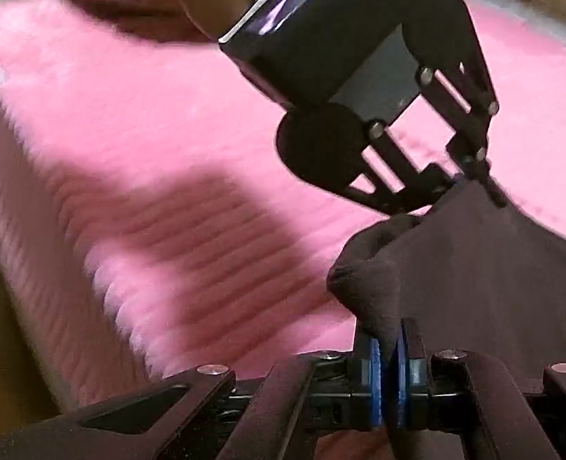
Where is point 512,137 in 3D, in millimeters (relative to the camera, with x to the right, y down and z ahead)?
(277, -112, 588)

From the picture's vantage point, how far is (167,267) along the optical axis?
31.9 cm

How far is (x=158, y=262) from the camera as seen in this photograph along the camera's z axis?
0.322 meters

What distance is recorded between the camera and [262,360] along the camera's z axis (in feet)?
0.894

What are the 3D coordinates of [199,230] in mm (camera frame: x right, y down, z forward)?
(-56, 0, 349)

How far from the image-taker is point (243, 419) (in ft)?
0.255

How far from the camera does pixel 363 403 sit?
9.8 centimetres

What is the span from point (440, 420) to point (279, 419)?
0.036 m

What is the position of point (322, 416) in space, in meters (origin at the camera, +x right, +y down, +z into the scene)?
(0.007, 0.036, 0.097)

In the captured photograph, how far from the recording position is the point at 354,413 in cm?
9.8

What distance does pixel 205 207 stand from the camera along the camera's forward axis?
0.370 meters

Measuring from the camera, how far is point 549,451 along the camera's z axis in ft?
0.199

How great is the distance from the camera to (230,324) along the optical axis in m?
0.290
